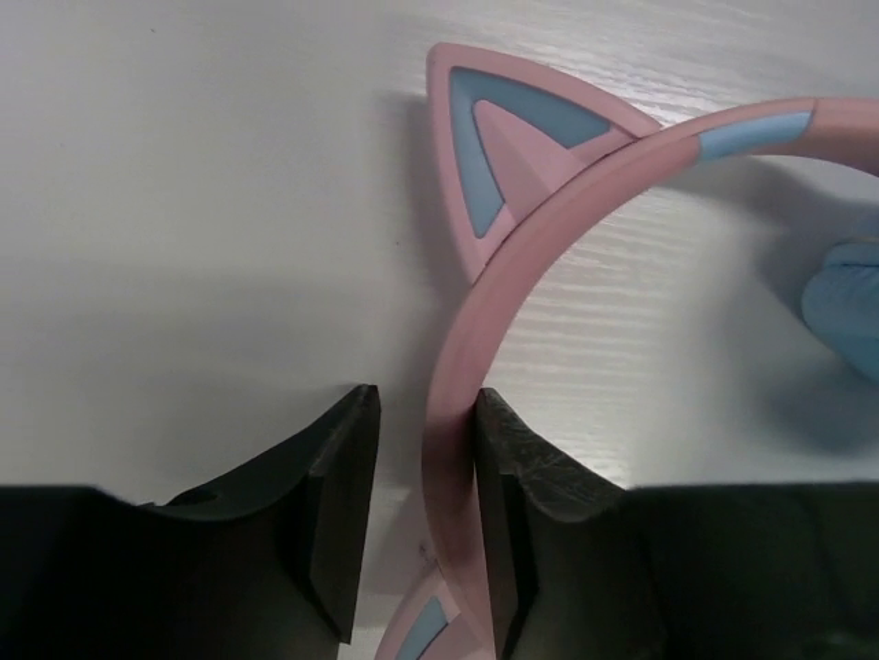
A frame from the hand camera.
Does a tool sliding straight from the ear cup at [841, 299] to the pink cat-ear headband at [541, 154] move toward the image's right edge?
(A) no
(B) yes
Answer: A
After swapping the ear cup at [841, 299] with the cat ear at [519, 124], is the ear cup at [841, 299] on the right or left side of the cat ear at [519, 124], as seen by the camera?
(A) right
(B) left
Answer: B
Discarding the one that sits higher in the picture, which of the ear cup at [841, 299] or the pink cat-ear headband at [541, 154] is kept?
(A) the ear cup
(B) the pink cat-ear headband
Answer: A
